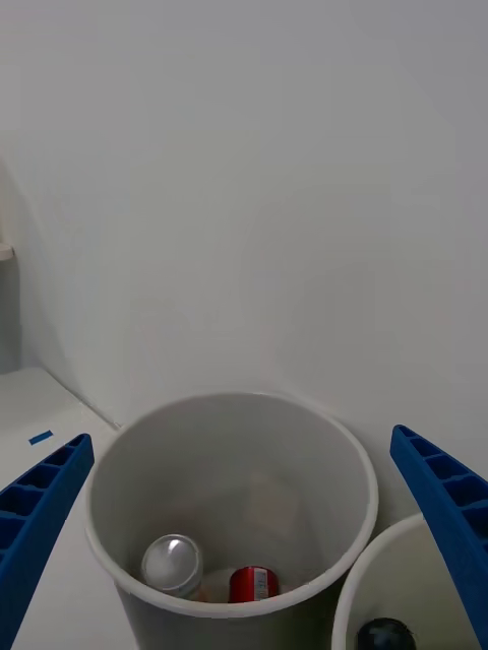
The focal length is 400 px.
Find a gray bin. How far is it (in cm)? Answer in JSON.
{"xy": [234, 478], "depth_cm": 40.2}
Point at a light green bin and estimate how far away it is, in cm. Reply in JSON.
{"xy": [406, 569], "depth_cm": 23.9}
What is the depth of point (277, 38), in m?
0.293
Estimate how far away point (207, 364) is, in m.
0.458
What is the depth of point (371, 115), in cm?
25.8
